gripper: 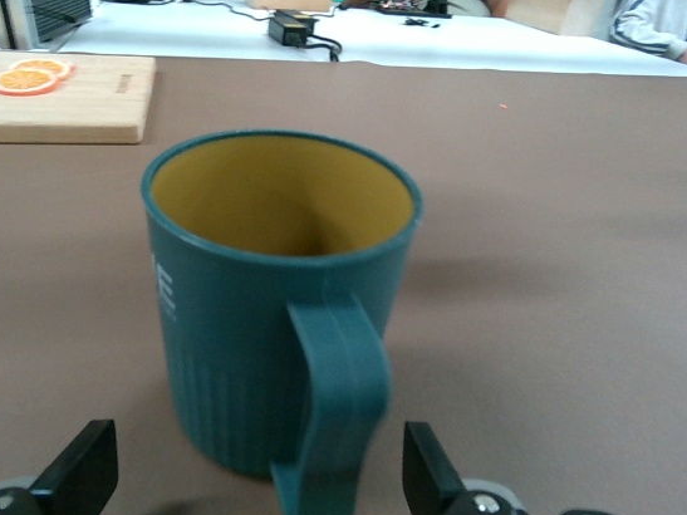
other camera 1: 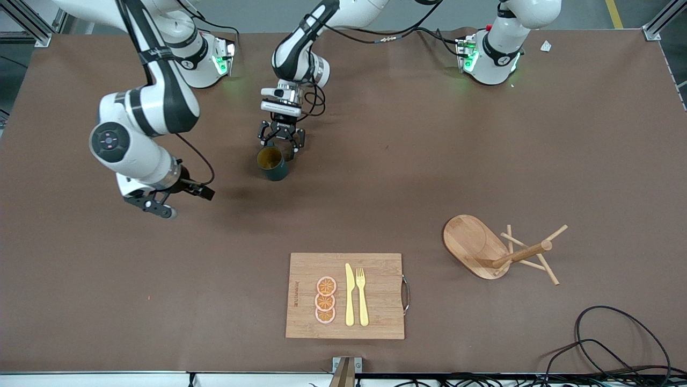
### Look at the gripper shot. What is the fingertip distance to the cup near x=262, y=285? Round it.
Distance from the claw tips to the cup near x=262, y=285 is estimated at 7cm.

